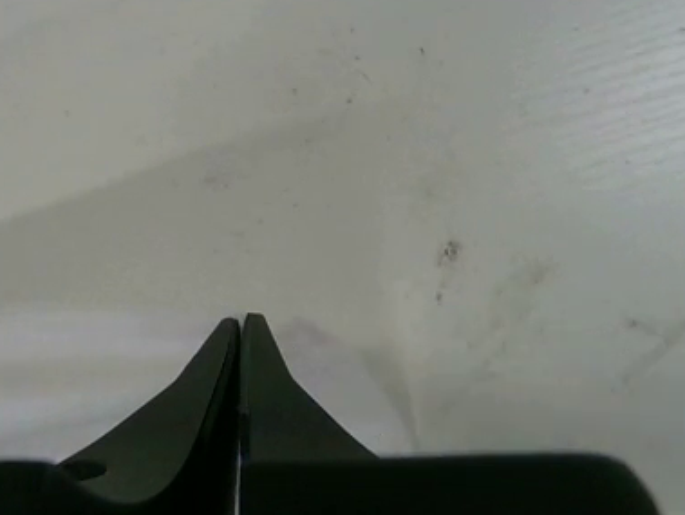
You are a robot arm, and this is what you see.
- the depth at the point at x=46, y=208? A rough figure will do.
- It's roughly 37 cm from the lens.
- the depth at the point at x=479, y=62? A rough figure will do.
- It's roughly 27 cm from the lens.
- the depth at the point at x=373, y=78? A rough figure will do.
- It's roughly 29 cm from the lens.
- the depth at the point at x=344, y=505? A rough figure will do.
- It's roughly 3 cm from the lens.
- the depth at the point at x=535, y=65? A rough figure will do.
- It's roughly 26 cm from the lens.
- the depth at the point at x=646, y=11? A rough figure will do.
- It's roughly 25 cm from the lens.
